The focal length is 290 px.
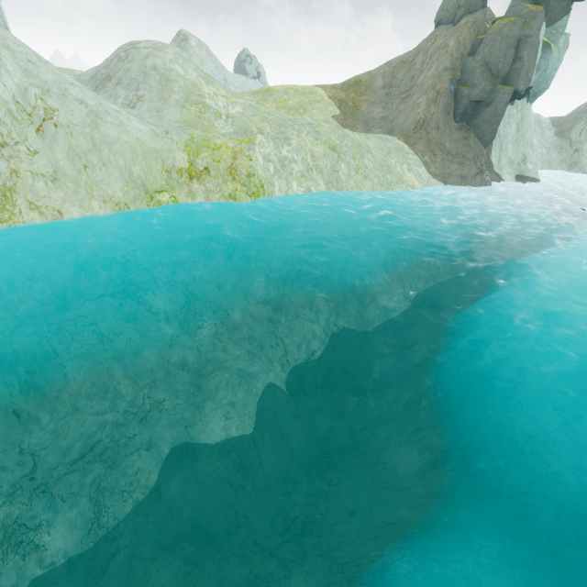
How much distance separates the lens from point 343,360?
18.2 metres

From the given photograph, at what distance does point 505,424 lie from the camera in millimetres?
9383

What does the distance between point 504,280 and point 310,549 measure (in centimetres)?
1900

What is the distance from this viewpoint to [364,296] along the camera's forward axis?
18969 millimetres

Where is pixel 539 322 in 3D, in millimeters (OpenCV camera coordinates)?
(9997, 1173, 11914)

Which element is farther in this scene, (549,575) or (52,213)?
(52,213)

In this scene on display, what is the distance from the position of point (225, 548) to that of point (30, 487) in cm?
675

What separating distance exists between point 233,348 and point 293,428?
495cm

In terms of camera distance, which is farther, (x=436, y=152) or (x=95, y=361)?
(x=436, y=152)

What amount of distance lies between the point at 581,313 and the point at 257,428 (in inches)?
544

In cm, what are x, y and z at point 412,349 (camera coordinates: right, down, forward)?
(675, 321, 1669)

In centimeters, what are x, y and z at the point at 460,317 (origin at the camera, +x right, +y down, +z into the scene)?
(896, 130, 1572)

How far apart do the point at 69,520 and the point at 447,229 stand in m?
28.2

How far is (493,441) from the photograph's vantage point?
9.27m

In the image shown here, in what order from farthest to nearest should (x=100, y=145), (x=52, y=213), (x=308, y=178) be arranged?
1. (x=308, y=178)
2. (x=100, y=145)
3. (x=52, y=213)

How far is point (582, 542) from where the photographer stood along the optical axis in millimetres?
6488

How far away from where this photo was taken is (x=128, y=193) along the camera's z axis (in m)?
15.4

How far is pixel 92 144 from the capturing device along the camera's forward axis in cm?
1449

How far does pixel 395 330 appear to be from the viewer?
18.8 meters

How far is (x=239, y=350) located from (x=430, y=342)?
10.2m

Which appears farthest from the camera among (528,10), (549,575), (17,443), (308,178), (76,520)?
(528,10)

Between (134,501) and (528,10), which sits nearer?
(134,501)

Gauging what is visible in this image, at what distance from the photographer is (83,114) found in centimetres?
1452
